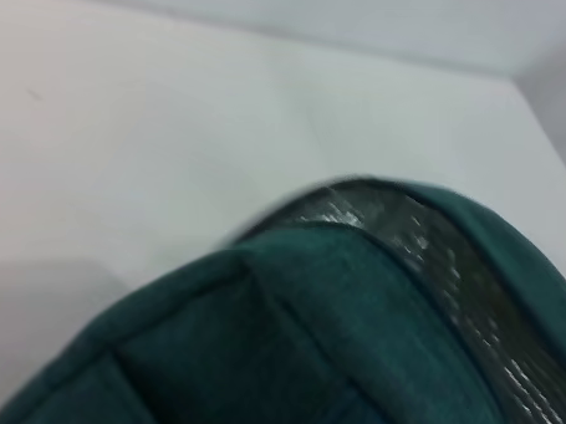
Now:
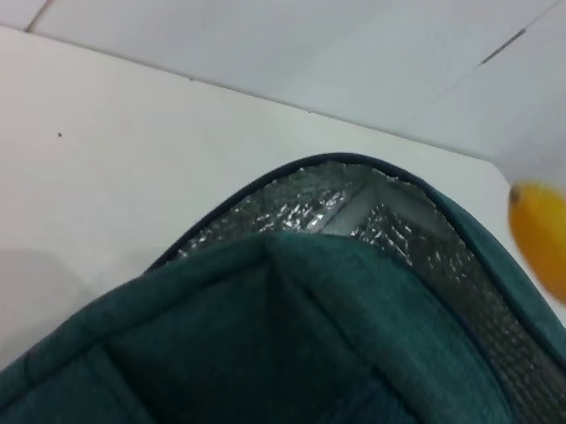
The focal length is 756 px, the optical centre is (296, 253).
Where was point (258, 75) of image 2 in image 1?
[249, 8]
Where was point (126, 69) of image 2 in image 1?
[104, 10]
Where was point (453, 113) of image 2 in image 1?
[466, 35]
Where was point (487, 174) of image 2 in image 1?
[505, 97]
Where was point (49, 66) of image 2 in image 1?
[17, 14]
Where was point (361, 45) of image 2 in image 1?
out of view
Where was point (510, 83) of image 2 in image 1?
[527, 0]
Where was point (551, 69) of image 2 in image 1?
out of view
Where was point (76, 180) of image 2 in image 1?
[51, 138]
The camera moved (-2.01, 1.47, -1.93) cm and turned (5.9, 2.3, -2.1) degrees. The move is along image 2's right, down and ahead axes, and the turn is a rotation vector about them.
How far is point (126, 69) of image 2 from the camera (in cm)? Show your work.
Match in image 1: (104, 10)
Lens distortion: small
Corrected for the turn = (104, 10) rotated by (-5.9, -2.3, 2.1) degrees = (85, 84)
Disparity in x = 85 - 126 = -41 px
Pixels from centre = 85 - 296 = -211 px
Depth = (focal length · move right - pixels from centre · move ahead) / disparity = (756 · (-2.01) - (-211) · (-1.93)) / (-41) = (-1519.56 - 407.23) / (-41) = -1926.79 / (-41) = 47.0 cm
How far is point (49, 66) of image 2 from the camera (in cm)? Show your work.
Match in image 1: (17, 14)
Lens distortion: small
Corrected for the turn = (17, 14) rotated by (-5.9, -2.3, 2.1) degrees = (-2, 84)
Disparity in x = -2 - 49 = -51 px
Pixels from centre = -2 - 296 = -298 px
Depth = (focal length · move right - pixels from centre · move ahead) / disparity = (756 · (-2.01) - (-298) · (-1.93)) / (-51) = (-1519.56 - 575.14) / (-51) = -2094.7 / (-51) = 41.1 cm
